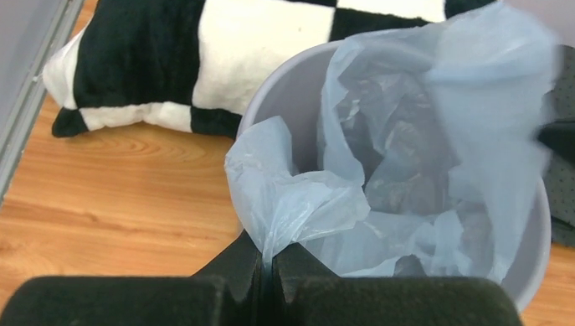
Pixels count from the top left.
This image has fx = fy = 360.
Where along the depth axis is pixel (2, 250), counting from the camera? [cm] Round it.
41 cm.
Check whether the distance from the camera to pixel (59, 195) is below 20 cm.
Nope.
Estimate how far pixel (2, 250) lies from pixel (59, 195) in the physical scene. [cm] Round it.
9 cm.
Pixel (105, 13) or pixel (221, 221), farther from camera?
Pixel (221, 221).
